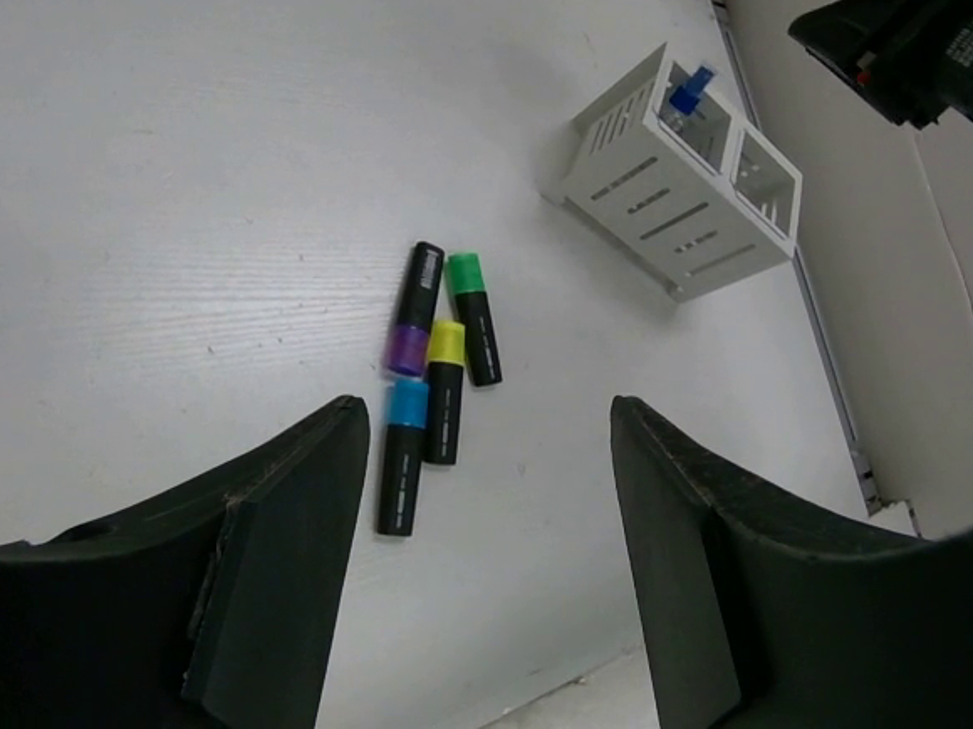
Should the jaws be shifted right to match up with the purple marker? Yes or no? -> no
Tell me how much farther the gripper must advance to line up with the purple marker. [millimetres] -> 220
